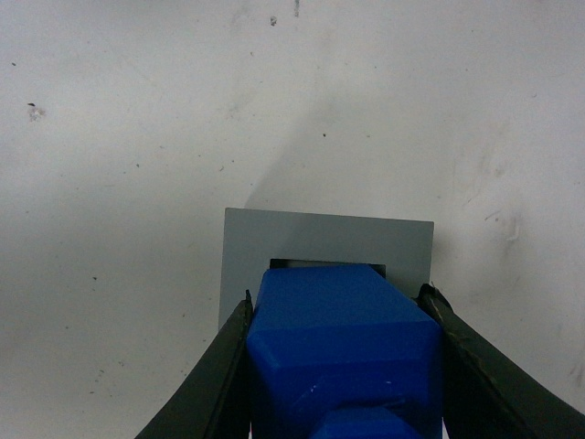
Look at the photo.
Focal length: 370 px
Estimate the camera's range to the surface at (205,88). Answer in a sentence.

I'd estimate 21.9 cm.

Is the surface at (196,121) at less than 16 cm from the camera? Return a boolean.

False

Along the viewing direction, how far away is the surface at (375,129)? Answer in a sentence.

The camera is 22.6 cm from the surface at (375,129).

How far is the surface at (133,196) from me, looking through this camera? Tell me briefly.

Maybe 21.6 cm.

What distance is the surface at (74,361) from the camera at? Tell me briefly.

Looks like 21.4 cm.

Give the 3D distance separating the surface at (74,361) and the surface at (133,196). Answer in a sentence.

They're about 10.5 cm apart.

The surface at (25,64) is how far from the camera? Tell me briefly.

Around 21.2 cm.

